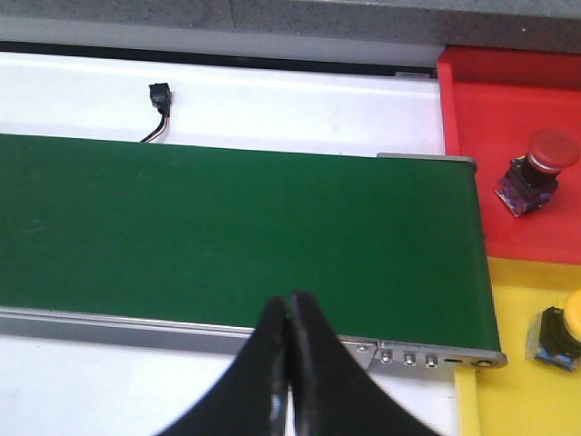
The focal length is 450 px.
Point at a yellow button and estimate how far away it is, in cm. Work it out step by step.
Pixel: (572, 313)
Endpoints: (572, 294), (572, 335)
Apparent size = 335 - 294 = 41 px
Physical size ≈ 2.6 cm
Depth = focal length × physical size / apparent size = 450 × 2.6 / 41 = 28.5 cm
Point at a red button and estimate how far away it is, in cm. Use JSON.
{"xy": [554, 149], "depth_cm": 35.0}
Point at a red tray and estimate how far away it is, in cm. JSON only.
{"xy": [503, 95], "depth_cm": 48.7}
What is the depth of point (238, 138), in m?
0.46
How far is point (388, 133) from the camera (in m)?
0.46
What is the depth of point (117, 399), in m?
0.33
